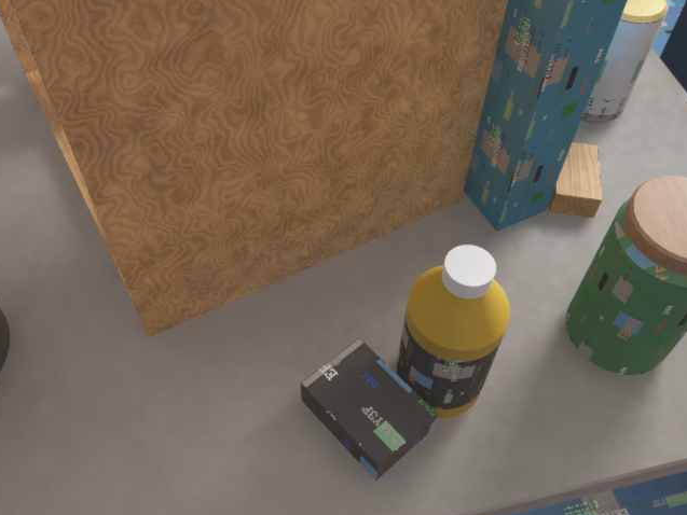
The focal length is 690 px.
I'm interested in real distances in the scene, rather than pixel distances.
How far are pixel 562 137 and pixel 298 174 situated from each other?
213 mm

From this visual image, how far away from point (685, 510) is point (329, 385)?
877 millimetres

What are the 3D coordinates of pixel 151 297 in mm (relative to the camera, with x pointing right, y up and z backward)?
(-136, -29, -492)

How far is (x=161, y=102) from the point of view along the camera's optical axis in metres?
0.376

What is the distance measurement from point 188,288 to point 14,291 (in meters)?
0.150

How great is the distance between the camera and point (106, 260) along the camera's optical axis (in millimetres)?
568

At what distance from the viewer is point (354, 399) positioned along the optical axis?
46.6cm

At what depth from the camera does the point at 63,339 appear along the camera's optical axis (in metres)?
0.522

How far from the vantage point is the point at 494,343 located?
16.42 inches

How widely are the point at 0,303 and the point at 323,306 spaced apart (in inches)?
9.78

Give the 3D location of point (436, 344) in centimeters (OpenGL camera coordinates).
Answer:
(5.6, -5.3, -41.4)

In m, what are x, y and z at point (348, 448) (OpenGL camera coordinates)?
(0.004, -0.131, -0.468)

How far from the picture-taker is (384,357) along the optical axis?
1.700 feet

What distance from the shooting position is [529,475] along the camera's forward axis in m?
0.464

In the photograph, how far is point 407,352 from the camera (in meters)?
0.453

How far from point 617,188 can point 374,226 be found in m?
0.240

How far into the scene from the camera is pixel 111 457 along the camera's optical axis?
46.8 cm
